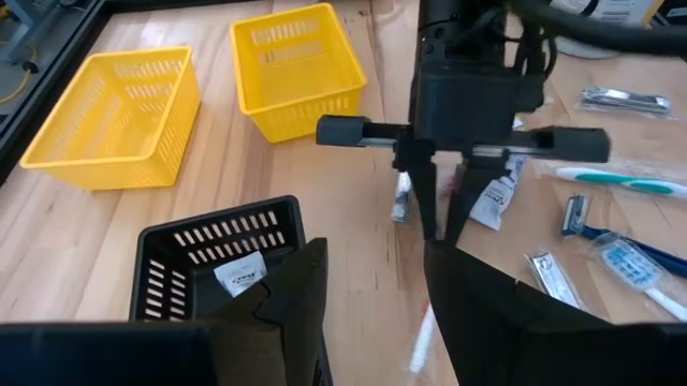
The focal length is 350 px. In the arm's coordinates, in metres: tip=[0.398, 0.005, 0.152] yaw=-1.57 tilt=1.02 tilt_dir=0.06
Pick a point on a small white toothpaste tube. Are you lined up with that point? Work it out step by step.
Small white toothpaste tube: at (242, 272)
Spot straight below the gripper: (381, 367)
Offset right in the image: about -0.100 m
Offset up in the image: about 0.062 m
Image right, in the arm's axes = (cos(yaw), sin(yaw)) = (cos(-1.57), sin(-1.57)) = (0.001, -1.000)
Image up, in the arm's axes = (-sin(yaw), cos(yaw)) = (1.000, 0.001)
Move = offset right * image right + offset up * image up = -0.100 * (0.001, -1.000) + 0.062 * (1.000, 0.001) = (0.062, 0.100) m
New position = tip + move = (0.398, 0.005) + (0.062, 0.100) = (0.460, 0.105) m
Length of the move = sqrt(0.062^2 + 0.100^2) = 0.118 m
Lined up (within 0.02 m)? 0.118 >= 0.02, so no
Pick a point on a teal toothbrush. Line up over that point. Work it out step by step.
Teal toothbrush: at (649, 186)
Spot straight below the gripper: (381, 367)
Offset right in the image: about 0.228 m
Offset up in the image: about 0.130 m
Image right, in the arm's axes = (cos(yaw), sin(yaw)) = (cos(-1.57), sin(-1.57)) = (0.001, -1.000)
Image up, in the arm's axes = (-sin(yaw), cos(yaw)) = (1.000, 0.001)
Move = offset right * image right + offset up * image up = 0.228 * (0.001, -1.000) + 0.130 * (1.000, 0.001) = (0.130, -0.228) m
New position = tip + move = (0.398, 0.005) + (0.130, -0.228) = (0.528, -0.223) m
Length of the move = sqrt(0.130^2 + (-0.228)^2) = 0.262 m
Already lined up (within 0.02 m)? 0.262 >= 0.02, so no
